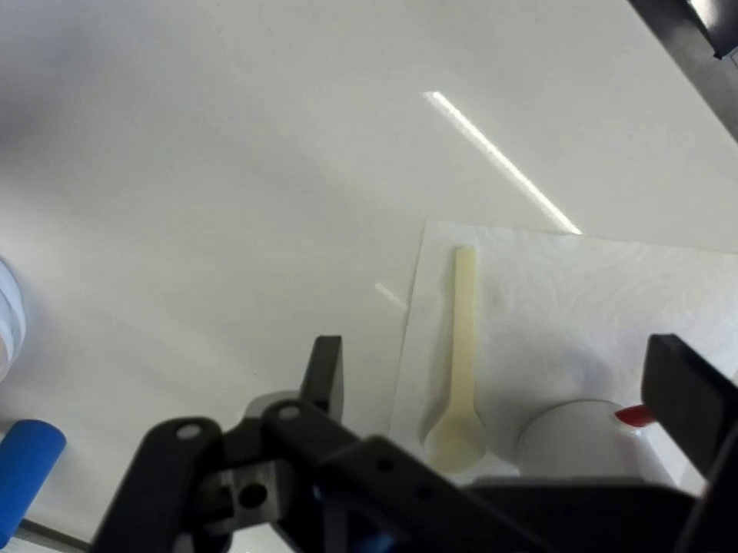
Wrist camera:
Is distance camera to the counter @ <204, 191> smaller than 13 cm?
no

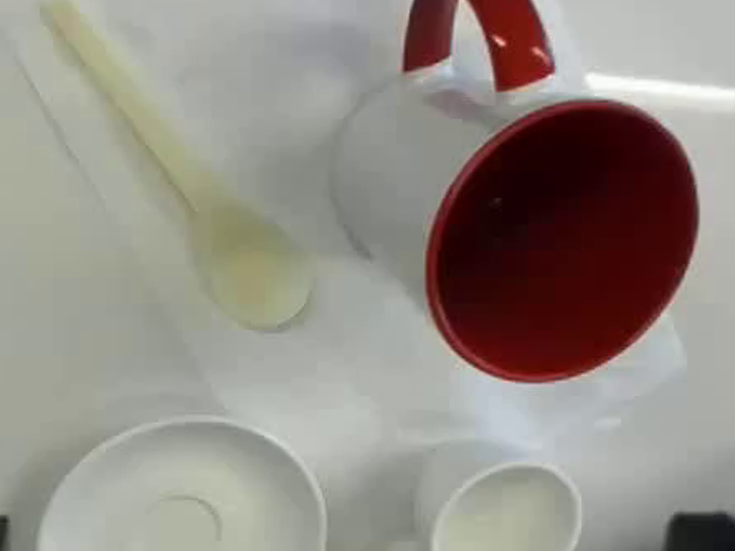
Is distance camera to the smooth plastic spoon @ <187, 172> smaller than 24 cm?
no

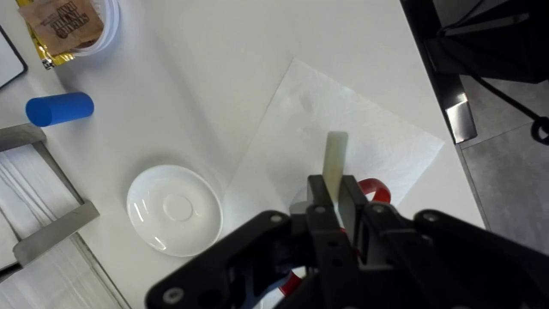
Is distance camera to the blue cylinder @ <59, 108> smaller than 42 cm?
yes

